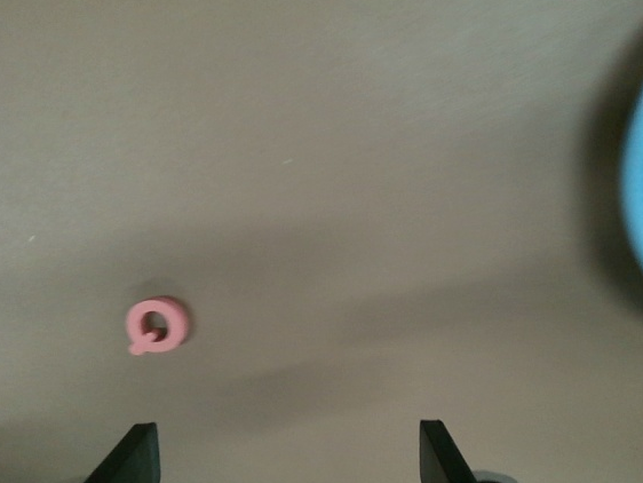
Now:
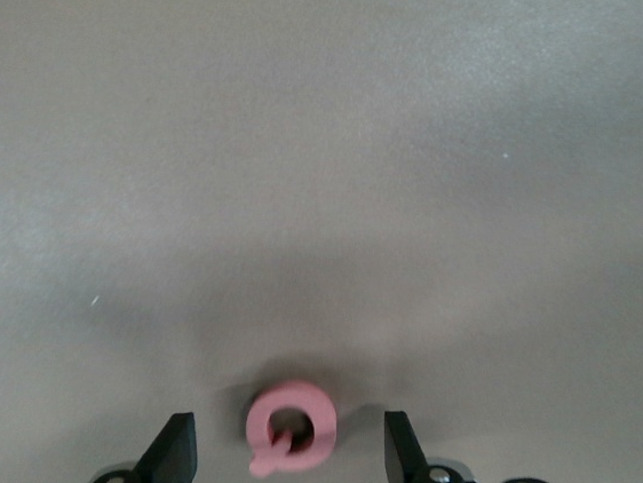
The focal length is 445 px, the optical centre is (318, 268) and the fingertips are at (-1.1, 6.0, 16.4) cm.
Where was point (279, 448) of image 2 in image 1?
[148, 337]
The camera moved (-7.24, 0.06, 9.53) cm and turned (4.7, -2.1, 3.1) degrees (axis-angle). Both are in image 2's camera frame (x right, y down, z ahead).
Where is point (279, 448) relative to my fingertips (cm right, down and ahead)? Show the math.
Match in image 1: (148, 337)
Lens distortion: small
Without the rotation = (148, 337) rotated by (-4.7, 2.1, -3.1) degrees = (169, 383)
Disparity in x = 169 - 279 = -110 px
Pixels from centre = 169 - 318 = -149 px
Depth = (focal length * move right - pixels from centre * move ahead) / disparity = (445 * (-7.24) - (-149) * 9.53) / (-110) = (-3221.8 - (-1419.97)) / (-110) = -1801.83 / (-110) = 16.4 cm
Right of the camera = (x - centre x) * depth / focal length = (279 - 318) * 16.4 / 445 = -1.4 cm
Down from the camera = (y - centre y) * depth / focal length = (448 - 268) * 16.4 / 445 = 6.6 cm
Offset = (right, down, depth) - fingertips = (-1.4, 6.6, 16.4) - (-1.1, 6.0, 16.4) = (-0.3, 0.6, 0.0) cm
Between the fingers? yes
